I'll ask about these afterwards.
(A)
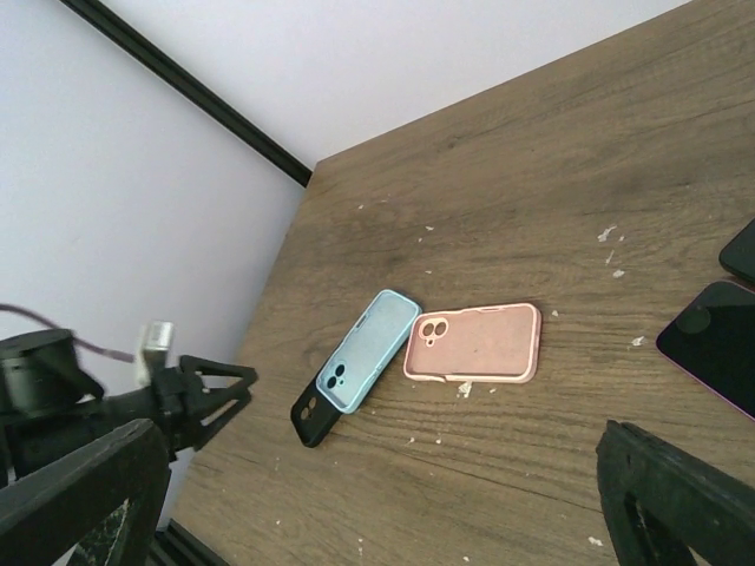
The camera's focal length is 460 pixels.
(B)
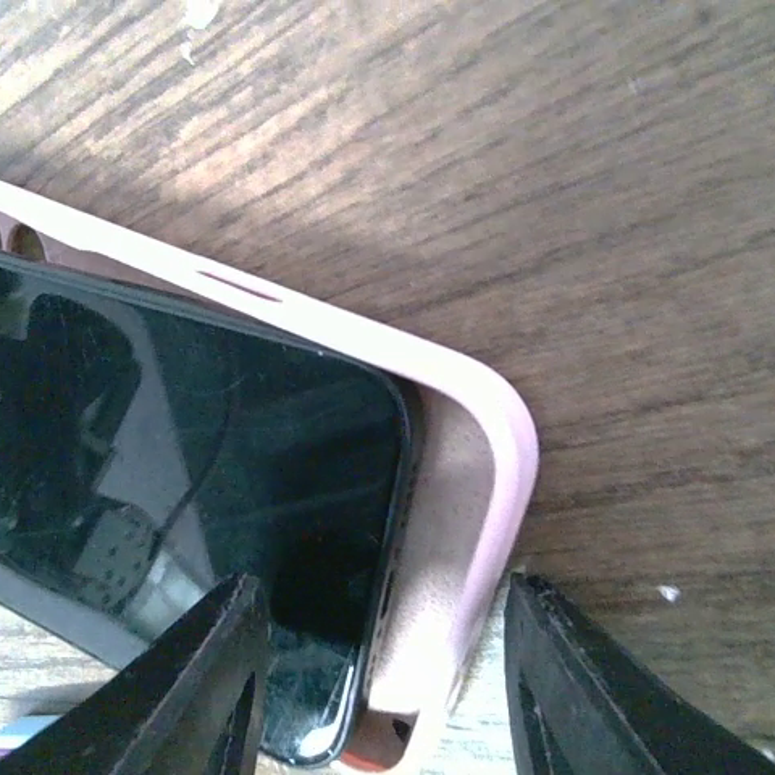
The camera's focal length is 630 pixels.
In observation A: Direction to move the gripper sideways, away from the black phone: left.
